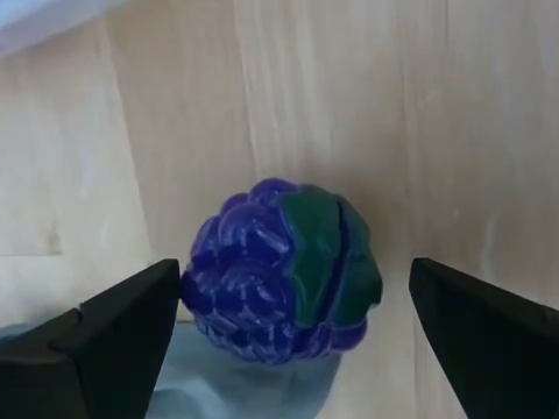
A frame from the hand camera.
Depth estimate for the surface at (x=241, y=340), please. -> 9.0 centimetres.
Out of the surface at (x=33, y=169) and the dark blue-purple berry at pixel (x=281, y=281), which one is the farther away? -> The surface at (x=33, y=169).
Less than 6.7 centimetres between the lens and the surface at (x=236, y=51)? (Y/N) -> N.
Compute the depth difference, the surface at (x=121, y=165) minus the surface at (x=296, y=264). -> 5.6 centimetres.
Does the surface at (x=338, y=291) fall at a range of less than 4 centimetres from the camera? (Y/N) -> N.
